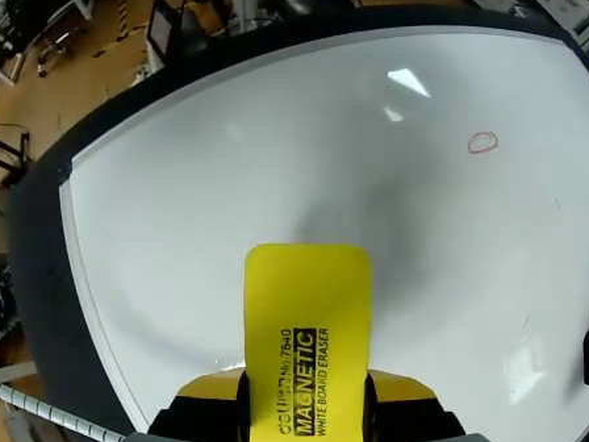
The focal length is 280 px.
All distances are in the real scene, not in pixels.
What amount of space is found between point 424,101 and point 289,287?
211mm

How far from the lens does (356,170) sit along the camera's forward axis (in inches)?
7.77

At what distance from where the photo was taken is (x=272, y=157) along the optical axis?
0.659 ft

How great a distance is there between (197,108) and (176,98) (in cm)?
2.9

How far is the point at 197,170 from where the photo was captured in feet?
0.66

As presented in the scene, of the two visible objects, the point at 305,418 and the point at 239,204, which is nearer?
the point at 305,418

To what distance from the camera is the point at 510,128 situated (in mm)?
208

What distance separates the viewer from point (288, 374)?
8.3 cm

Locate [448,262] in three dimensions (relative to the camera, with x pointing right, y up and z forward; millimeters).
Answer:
(114, -28, 181)

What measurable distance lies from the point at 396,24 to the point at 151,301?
36.1 centimetres

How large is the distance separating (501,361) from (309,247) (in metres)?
0.21

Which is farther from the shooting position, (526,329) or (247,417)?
(526,329)

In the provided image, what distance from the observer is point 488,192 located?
19.3 cm

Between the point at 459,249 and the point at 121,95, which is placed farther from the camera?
the point at 121,95

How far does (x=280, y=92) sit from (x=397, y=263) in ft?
0.54

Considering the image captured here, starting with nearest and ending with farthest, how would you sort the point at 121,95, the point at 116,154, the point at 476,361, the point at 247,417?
1. the point at 247,417
2. the point at 476,361
3. the point at 116,154
4. the point at 121,95

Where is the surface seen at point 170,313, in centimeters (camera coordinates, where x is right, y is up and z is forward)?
(-9.1, -6.4, 17.8)

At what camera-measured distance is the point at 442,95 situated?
0.21 m

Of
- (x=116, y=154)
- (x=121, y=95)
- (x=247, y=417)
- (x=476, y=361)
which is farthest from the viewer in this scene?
(x=121, y=95)

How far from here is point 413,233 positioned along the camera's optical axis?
0.611 ft

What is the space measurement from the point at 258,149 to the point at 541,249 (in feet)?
0.87

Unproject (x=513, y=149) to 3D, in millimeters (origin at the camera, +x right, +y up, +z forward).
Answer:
(211, 78, 203)

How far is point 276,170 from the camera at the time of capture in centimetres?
19.9
